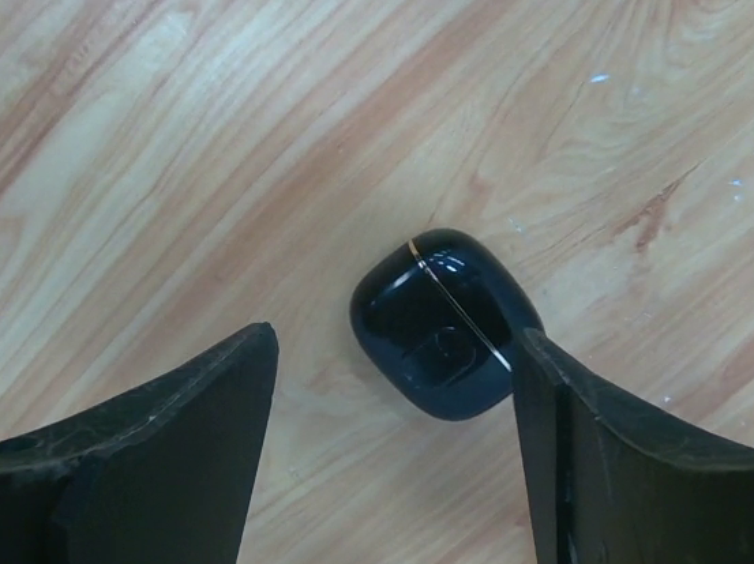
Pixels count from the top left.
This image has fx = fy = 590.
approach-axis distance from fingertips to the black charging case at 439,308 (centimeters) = 1
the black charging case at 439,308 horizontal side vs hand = right
